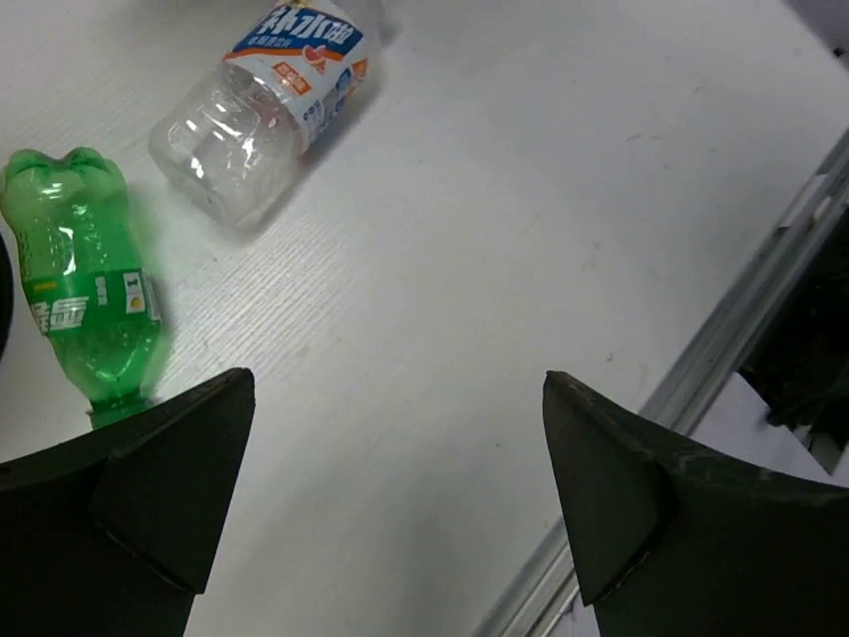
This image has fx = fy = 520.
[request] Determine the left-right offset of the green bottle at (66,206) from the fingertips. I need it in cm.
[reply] left: 18 centimetres
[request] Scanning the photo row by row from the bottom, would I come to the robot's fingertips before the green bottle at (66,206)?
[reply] yes
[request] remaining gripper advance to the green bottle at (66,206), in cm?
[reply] 13 centimetres
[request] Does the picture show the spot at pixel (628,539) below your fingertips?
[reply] yes
